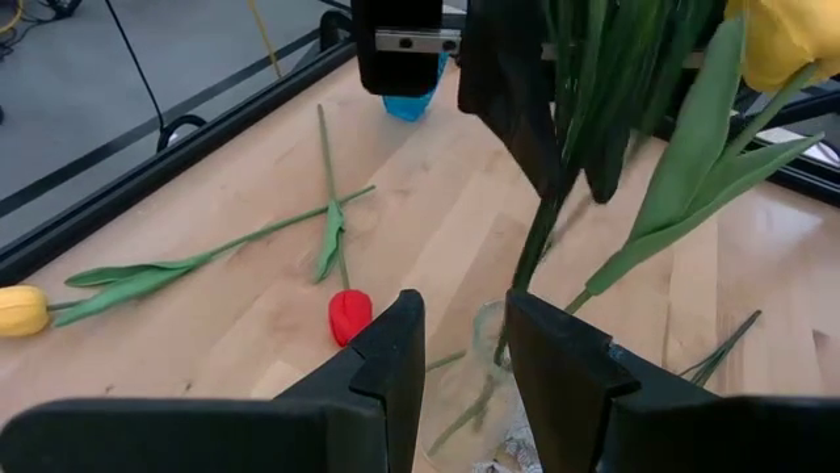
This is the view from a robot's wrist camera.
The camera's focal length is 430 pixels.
> After a horizontal flip of the picture, would the yellow tulip seen at <24, 317> sit further to the left or right than the red tulip seen at <351, 306>?
(1) left (2) right
(2) right
> For a person standing where the camera is and facing the same way, which hand, right or left, is farther from the yellow tulip seen at <24, 317>?
(1) left (2) right
(2) right
